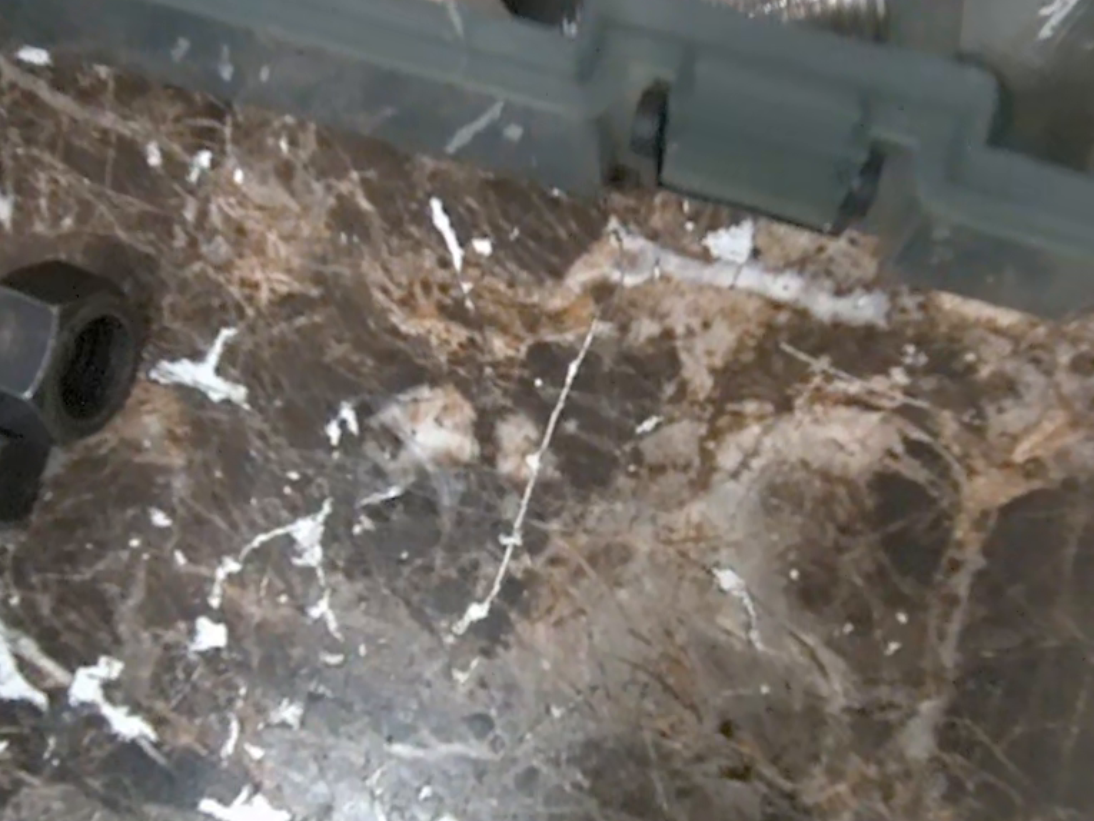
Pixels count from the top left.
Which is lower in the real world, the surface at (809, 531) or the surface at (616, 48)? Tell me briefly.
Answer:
It's the surface at (809, 531).
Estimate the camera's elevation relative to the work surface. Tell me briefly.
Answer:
The camera is at 14.2 centimetres.
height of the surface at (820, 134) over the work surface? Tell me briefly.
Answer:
It's 4.7 centimetres up.
